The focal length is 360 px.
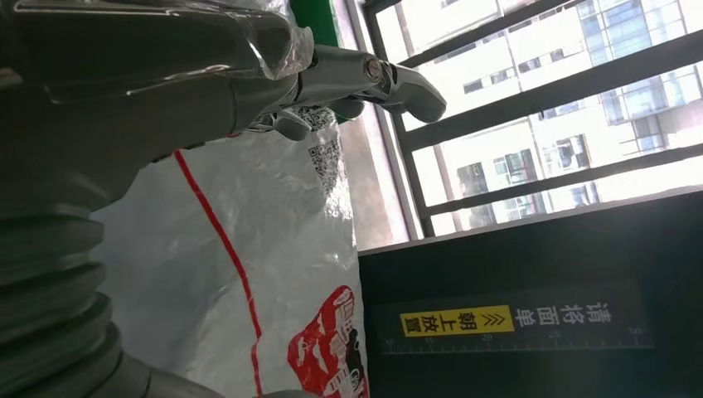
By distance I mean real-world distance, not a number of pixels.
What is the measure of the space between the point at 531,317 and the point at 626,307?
0.206ft

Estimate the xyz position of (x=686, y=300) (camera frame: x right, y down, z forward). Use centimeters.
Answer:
(22.0, 6.5, 23.3)

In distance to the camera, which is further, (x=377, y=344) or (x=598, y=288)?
(x=377, y=344)

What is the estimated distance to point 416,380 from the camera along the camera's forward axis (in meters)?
0.34

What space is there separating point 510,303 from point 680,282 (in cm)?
10.8

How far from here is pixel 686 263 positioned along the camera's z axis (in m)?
0.23

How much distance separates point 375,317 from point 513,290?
13.4 cm

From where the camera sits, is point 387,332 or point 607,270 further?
point 387,332

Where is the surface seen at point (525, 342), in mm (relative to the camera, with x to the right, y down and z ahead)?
(139, 113, 286)

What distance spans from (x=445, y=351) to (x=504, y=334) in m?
0.06

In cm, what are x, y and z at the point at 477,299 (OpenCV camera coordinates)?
(10.6, 8.2, 30.1)

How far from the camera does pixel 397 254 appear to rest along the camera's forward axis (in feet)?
1.10

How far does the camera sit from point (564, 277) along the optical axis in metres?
0.27

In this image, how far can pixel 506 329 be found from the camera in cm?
29.2

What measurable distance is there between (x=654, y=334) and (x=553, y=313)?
0.06 meters

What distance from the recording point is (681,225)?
232 mm

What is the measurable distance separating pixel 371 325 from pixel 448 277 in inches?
3.83

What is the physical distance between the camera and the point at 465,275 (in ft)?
1.00

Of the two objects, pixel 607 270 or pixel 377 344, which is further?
pixel 377 344

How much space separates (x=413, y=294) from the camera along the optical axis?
1.084 ft

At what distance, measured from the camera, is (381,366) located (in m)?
0.36
